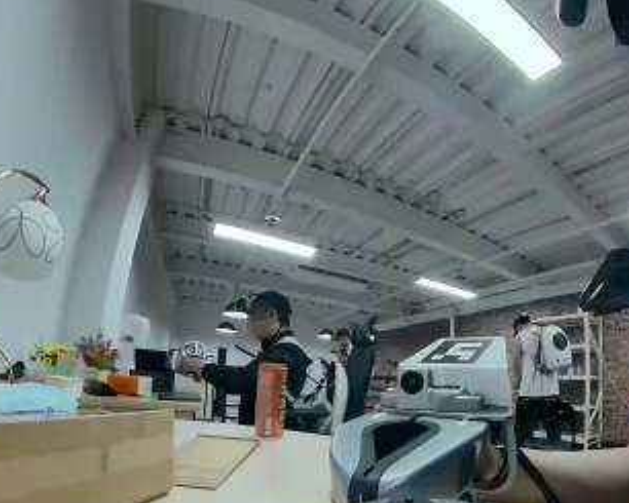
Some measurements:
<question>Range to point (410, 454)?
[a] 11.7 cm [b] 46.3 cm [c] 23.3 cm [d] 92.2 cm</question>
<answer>[a] 11.7 cm</answer>
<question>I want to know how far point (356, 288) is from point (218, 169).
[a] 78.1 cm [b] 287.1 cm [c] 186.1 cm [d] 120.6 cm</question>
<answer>[b] 287.1 cm</answer>
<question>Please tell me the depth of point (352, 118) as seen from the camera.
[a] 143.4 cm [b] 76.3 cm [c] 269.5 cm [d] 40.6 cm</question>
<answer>[c] 269.5 cm</answer>
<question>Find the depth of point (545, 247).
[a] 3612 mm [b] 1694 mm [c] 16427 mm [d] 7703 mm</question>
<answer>[a] 3612 mm</answer>
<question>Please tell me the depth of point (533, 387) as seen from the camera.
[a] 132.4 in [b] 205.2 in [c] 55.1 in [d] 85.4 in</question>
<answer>[d] 85.4 in</answer>
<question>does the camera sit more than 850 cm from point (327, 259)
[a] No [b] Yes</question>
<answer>[a] No</answer>
